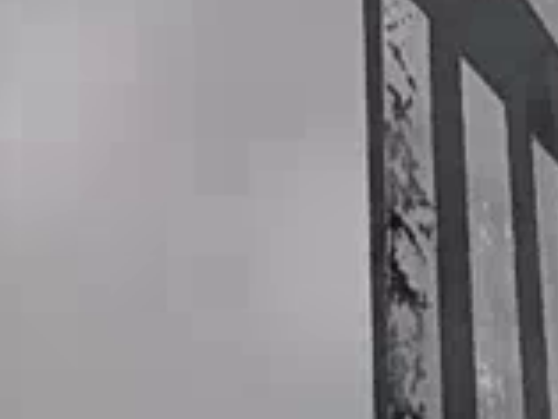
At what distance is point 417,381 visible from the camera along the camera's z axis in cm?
253.8

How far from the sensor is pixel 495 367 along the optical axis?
10.477ft

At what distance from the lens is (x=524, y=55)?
424.6 centimetres

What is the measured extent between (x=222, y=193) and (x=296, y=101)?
0.108 meters

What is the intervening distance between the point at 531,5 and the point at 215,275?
4517mm

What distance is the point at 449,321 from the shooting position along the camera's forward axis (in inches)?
112.29

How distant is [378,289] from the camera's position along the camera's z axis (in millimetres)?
2387

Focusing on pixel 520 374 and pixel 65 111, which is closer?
pixel 65 111

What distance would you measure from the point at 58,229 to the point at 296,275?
0.601 ft

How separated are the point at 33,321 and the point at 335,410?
23.6 centimetres

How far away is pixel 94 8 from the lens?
0.346 m

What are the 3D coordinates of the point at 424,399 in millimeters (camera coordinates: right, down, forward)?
(437, 599, 2573)

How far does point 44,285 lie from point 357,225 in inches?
10.98

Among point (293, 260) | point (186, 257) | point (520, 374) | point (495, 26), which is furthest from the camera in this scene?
point (495, 26)

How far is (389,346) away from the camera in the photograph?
2.393 m

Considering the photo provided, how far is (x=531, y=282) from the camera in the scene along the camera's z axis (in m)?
3.770

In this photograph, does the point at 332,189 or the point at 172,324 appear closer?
the point at 172,324

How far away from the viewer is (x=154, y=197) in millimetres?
361

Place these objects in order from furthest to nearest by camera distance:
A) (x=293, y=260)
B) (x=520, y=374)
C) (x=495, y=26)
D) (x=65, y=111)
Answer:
1. (x=495, y=26)
2. (x=520, y=374)
3. (x=293, y=260)
4. (x=65, y=111)

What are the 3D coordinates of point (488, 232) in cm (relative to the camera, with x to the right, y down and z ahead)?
(80.7, 9.5, 335.0)

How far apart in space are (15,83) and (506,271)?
132.39 inches

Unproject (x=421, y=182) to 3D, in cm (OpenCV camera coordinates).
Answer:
(46.0, -8.9, 280.0)
